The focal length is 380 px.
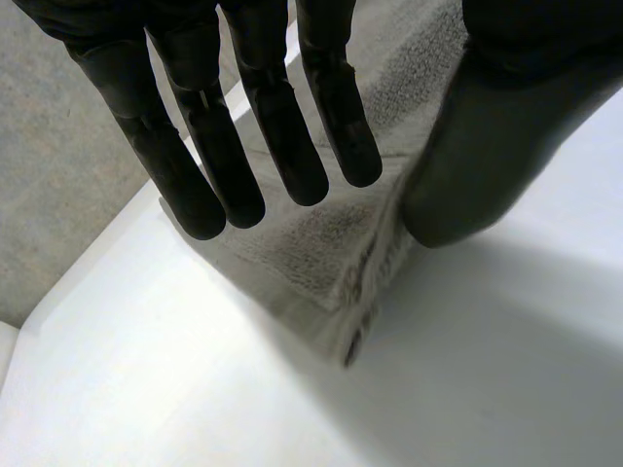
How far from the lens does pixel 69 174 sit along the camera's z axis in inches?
23.62

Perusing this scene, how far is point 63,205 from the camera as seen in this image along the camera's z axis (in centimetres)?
60.6

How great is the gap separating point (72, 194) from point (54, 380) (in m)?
0.342

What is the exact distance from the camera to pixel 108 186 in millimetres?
631

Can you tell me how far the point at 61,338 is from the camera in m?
0.439

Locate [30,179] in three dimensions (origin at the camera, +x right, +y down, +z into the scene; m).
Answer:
(-0.429, -0.087, 0.576)

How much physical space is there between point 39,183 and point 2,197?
0.051 metres

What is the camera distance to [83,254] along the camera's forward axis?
0.623 metres

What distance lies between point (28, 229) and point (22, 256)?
0.045 m

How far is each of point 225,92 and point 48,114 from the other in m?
0.280

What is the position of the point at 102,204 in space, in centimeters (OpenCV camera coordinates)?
(-35.0, -5.3, 63.3)

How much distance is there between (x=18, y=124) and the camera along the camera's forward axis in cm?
55.4

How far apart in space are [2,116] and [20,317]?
1.018 feet

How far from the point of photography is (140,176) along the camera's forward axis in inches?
25.66

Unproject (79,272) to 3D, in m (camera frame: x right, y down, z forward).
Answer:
(-0.350, 0.054, 0.569)

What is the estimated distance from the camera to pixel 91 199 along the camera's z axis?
2.043ft

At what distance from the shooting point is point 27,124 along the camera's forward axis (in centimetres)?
55.9
